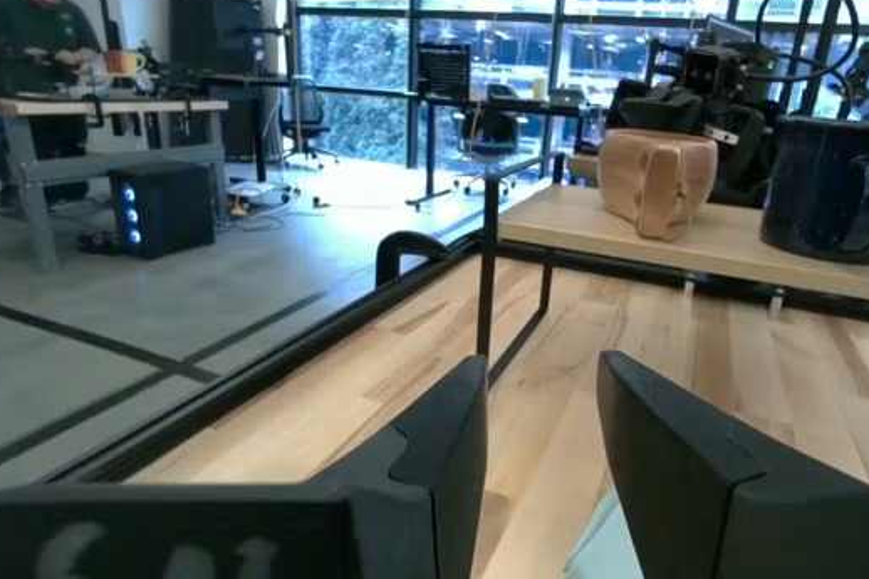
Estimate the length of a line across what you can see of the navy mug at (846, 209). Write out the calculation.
True size ~ 8.9 cm
Edge pixels: (839, 262), (860, 123)
Apparent size = sqrt((860 - 839)**2 + (262 - 123)**2) = 141 px
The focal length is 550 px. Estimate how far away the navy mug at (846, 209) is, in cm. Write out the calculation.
Depth = focal length * true size / apparent size = 550 * 8.9 / 141 = 34.7 cm
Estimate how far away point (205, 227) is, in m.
3.168
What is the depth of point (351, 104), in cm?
477.6
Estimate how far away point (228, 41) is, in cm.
358.8
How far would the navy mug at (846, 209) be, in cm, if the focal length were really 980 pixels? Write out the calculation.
Depth = focal length * true size / apparent size = 980 * 8.9 / 141 = 61.9 cm
